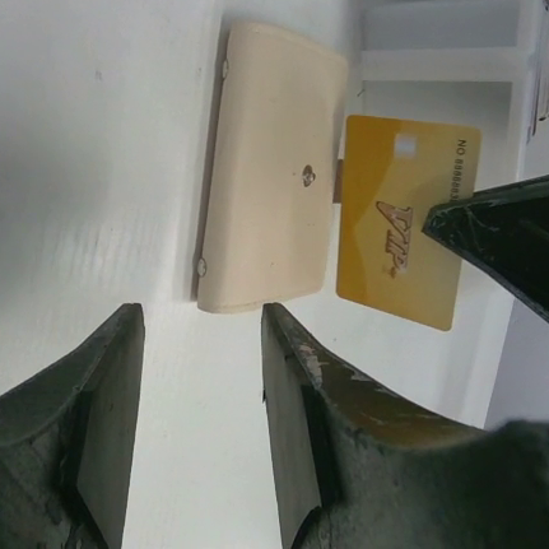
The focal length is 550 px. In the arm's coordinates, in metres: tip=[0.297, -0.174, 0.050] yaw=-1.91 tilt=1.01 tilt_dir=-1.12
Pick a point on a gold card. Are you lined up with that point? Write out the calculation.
Gold card: pixel (412, 159)
Where the gripper would land if lowered straight down: (102, 282)
Error right in the image ≈ 0.112 m
Error up in the image ≈ 0.034 m
Image right, in the arm's axes = (cos(yaw), sin(yaw)) = (cos(-1.91), sin(-1.91)) = (-0.333, -0.943)
Image up, in the arm's axes = (-sin(yaw), cos(yaw)) = (0.943, -0.333)
Move = error right × image right + error up × image up = 0.112 × (-0.333, -0.943) + 0.034 × (0.943, -0.333) = (-0.005, -0.117) m
Target = tip + move = (0.297, -0.174) + (-0.005, -0.117) = (0.292, -0.291) m
Distance to move = √((-0.005)² + (-0.117)²) = 0.117 m
Lined up (within 0.02 m)? 0.117 ≥ 0.02, so no
